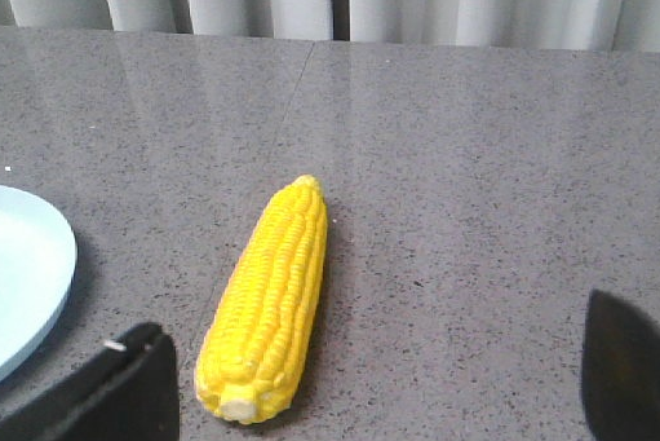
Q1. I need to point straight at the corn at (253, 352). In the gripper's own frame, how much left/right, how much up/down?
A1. 0.057 m to the left / 0.099 m down

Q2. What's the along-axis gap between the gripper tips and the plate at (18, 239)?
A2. 0.272 m

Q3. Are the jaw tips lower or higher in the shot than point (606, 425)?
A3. higher

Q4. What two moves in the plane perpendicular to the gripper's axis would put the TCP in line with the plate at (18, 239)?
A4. 0.230 m to the left / 0.103 m down

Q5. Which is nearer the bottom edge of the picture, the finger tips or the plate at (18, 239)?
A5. the finger tips

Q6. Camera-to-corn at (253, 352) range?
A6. 0.288 m

